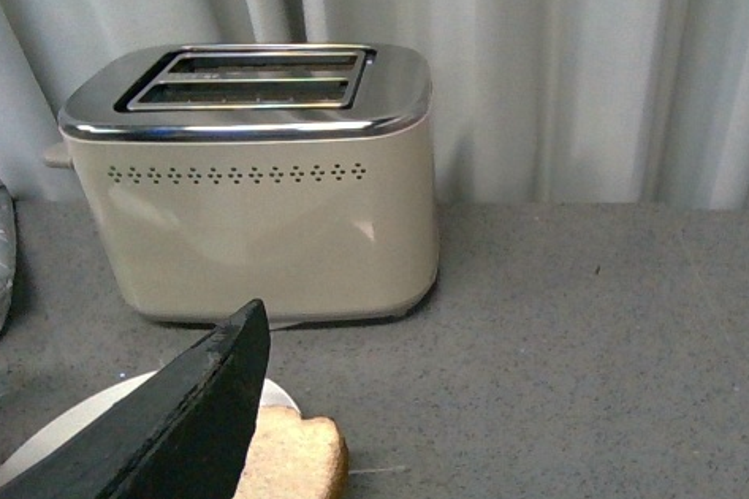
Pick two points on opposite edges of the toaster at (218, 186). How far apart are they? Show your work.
True span ~ 23.6 cm
Endpoints: (84, 193), (432, 176)
Span in pixels = sqrt((432 - 84)**2 + (193 - 176)**2) = 348 px
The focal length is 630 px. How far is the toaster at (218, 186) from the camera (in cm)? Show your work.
Depth = focal length * true span / span in pixels = 630 * 23.6 / 348 = 42.7 cm
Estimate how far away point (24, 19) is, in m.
0.582
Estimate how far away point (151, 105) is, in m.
0.415
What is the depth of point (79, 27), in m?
0.584
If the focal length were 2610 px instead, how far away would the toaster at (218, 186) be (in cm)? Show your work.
Depth = focal length * true span / span in pixels = 2610 * 23.6 / 348 = 177.0 cm
